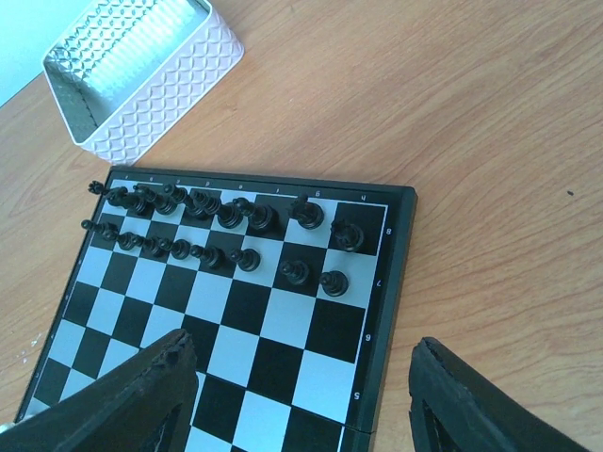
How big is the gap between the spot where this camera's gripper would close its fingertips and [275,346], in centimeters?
14.0

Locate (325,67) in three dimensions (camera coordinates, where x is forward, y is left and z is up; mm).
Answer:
(301, -20, 129)

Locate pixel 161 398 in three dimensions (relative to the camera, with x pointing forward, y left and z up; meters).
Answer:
(0.073, 0.028, -0.035)

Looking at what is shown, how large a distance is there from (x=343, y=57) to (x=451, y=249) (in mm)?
177

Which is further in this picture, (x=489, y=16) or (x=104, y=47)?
(x=104, y=47)

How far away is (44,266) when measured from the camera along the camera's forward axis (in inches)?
14.38

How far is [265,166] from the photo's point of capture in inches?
11.57

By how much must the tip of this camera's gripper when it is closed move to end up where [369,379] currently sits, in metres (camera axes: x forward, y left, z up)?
(0.106, -0.036, -0.053)

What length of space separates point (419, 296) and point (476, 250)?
0.042 meters

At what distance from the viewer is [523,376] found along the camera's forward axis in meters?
0.187

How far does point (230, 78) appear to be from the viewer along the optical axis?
0.342 metres

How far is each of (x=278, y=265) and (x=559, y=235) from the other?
0.164 metres

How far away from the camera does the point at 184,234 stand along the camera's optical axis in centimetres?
28.4

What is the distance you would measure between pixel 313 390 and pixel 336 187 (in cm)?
12.5

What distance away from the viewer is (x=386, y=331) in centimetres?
20.6

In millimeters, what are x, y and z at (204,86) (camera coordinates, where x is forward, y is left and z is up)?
(341, 89, 128)

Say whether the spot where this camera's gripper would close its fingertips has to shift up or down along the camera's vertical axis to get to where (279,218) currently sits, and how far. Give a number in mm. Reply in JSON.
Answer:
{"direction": "up", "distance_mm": 36}

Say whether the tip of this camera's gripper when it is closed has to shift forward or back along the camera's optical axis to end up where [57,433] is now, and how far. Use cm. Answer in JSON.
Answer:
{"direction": "back", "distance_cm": 4.7}

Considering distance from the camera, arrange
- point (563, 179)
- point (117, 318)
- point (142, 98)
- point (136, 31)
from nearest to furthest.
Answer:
point (563, 179) < point (117, 318) < point (142, 98) < point (136, 31)

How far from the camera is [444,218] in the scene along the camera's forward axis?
227mm

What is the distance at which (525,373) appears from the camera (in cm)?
18.8

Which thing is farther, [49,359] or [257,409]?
[49,359]

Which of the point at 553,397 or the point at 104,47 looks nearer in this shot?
the point at 553,397

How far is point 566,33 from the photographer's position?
232mm

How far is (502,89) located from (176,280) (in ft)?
0.854

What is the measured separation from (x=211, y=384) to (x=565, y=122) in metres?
0.271

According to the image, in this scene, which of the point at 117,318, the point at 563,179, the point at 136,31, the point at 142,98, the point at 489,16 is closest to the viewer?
the point at 563,179
